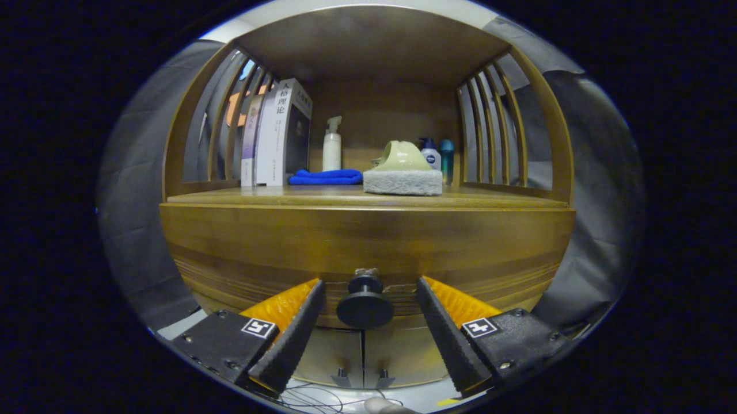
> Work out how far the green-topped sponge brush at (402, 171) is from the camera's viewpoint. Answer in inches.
5.8 in
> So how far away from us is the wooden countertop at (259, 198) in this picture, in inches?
5.4 in
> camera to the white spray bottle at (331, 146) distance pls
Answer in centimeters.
41.0 cm
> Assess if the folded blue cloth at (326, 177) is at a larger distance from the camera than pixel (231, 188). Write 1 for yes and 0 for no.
1
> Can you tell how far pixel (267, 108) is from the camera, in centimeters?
27.5 cm
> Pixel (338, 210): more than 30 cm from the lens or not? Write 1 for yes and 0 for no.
0
